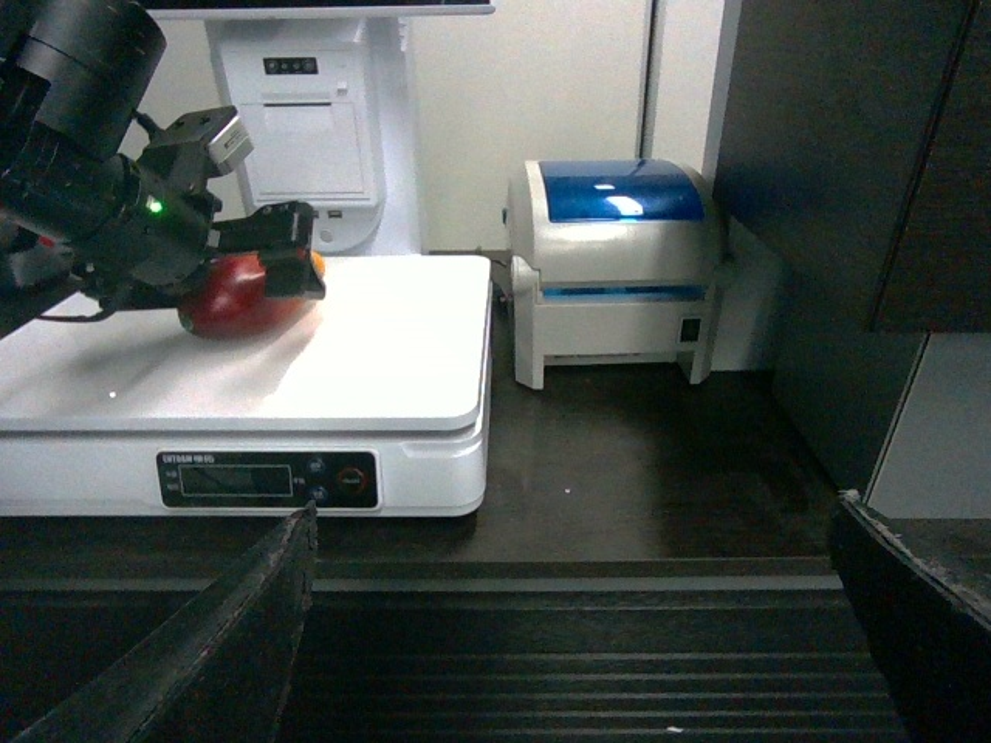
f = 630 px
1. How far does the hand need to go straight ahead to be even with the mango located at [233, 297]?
11.9 inches
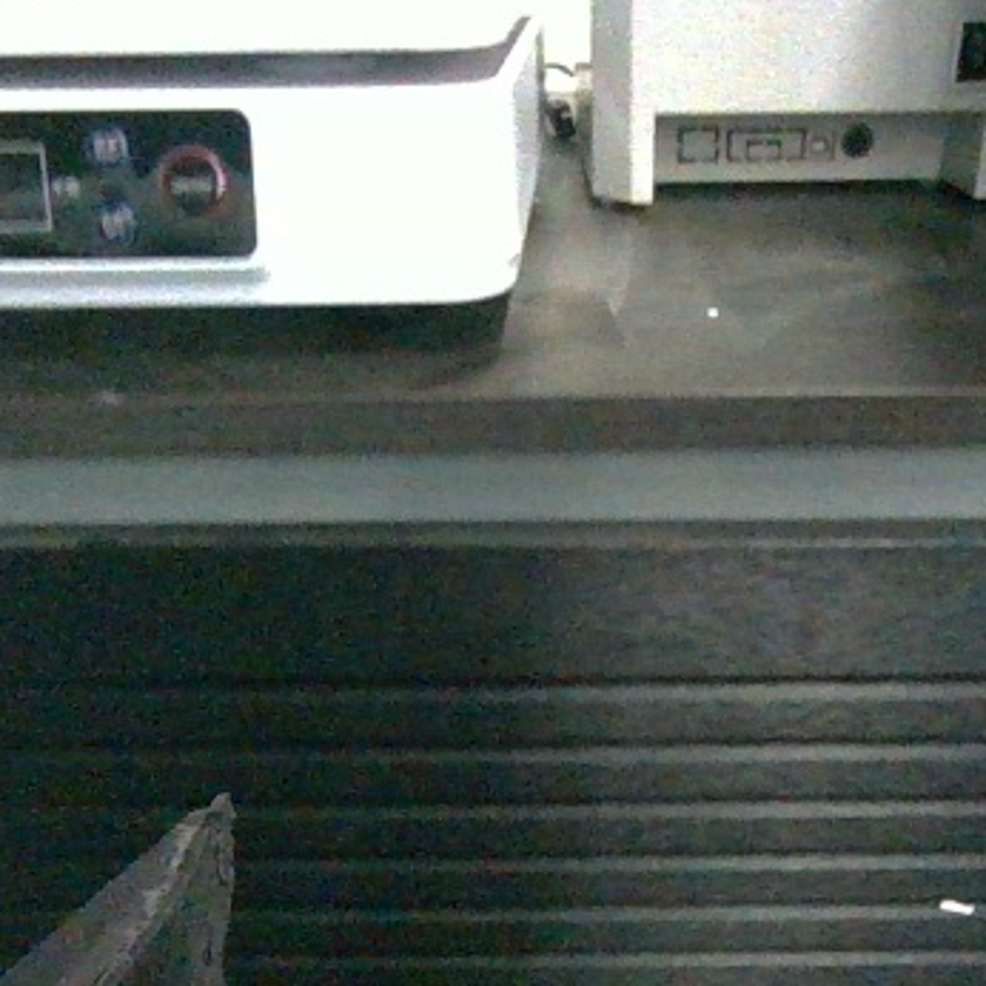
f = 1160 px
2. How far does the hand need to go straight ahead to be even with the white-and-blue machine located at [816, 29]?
16.0 inches
